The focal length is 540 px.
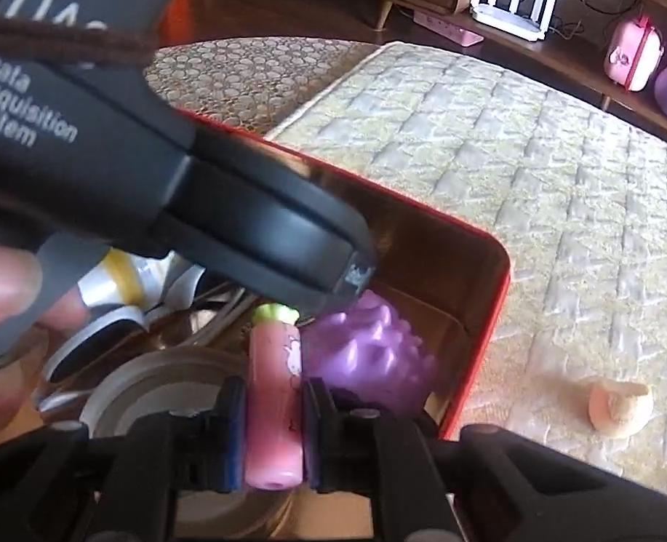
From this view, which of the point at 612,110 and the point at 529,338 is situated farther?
the point at 612,110

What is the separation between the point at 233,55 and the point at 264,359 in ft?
1.24

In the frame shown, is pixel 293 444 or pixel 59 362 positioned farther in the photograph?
pixel 59 362

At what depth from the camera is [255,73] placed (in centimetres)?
42.2

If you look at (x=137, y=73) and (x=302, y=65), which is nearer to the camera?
(x=137, y=73)

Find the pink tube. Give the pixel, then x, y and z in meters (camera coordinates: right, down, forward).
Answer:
(277, 400), at (-0.013, 0.031, 0.127)

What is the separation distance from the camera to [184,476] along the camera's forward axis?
0.302ft

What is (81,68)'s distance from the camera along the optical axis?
5.8cm

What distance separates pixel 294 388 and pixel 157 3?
0.308 feet

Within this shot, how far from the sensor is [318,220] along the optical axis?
8.9cm

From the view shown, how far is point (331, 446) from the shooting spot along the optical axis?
9.5cm

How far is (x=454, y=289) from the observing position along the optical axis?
0.23m

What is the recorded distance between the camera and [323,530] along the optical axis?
179mm

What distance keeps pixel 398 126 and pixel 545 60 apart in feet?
4.34

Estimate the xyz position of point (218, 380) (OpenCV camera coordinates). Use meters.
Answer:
(-0.041, 0.040, 0.189)

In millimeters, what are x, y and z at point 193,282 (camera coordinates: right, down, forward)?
(-56, 5, 212)

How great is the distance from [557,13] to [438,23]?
0.42m

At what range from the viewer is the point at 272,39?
0.47 metres
